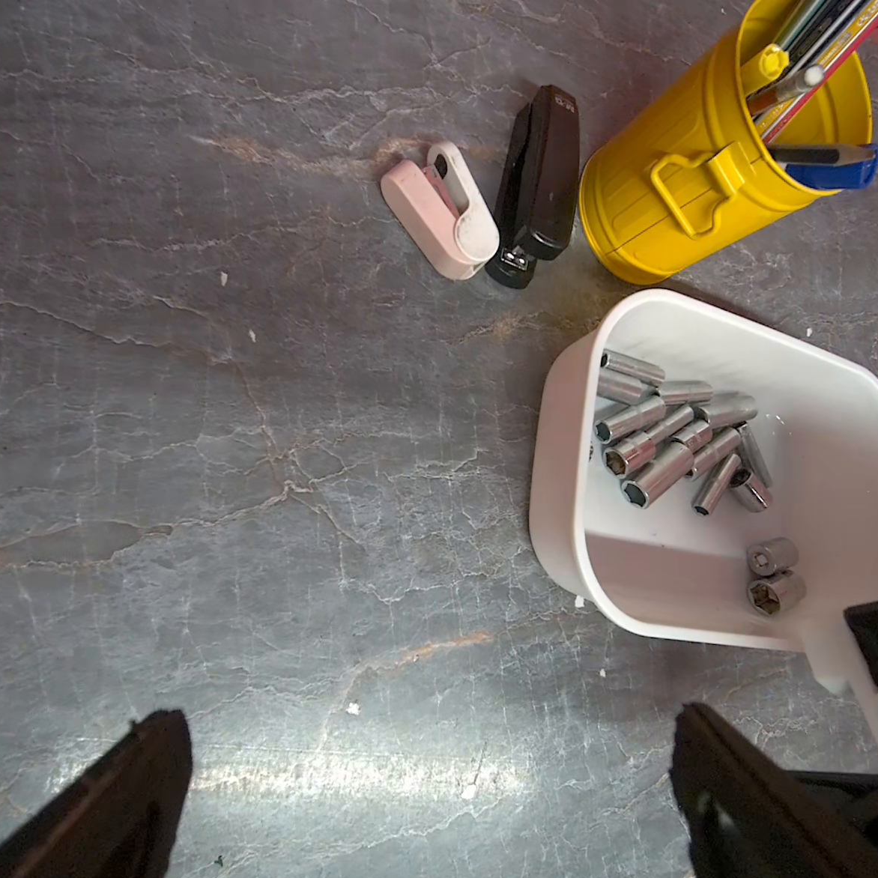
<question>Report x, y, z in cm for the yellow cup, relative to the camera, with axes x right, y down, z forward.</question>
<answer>(13.4, -12.7, 26.2)</answer>
